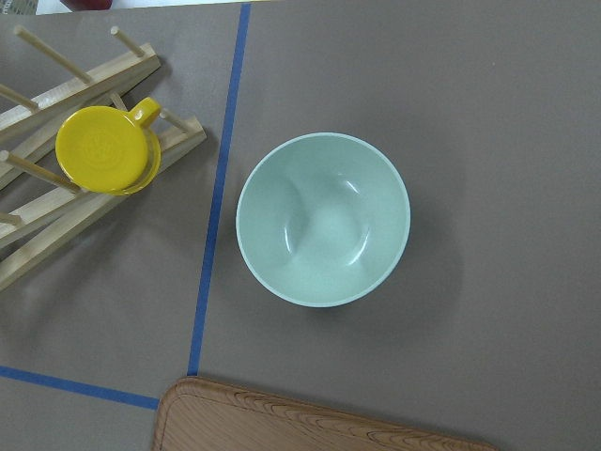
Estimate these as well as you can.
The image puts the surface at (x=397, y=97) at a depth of 0.390 m.
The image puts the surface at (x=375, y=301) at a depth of 0.367 m.
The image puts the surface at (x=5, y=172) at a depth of 0.457 m.
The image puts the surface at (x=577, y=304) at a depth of 0.332 m.
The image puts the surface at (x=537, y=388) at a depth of 0.329 m.
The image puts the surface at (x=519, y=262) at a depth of 0.346 m.
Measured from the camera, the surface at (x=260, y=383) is 0.378 m away.
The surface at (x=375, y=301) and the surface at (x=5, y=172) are 0.402 m apart.
